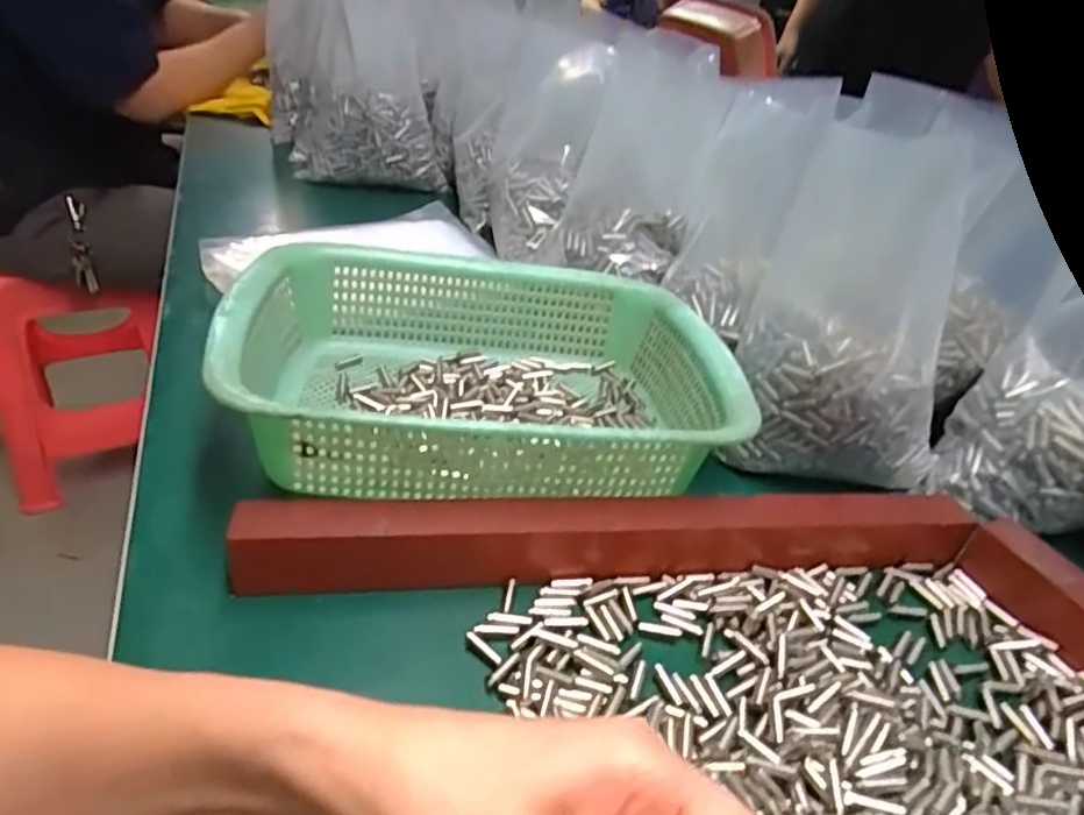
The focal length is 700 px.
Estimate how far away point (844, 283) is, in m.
0.40
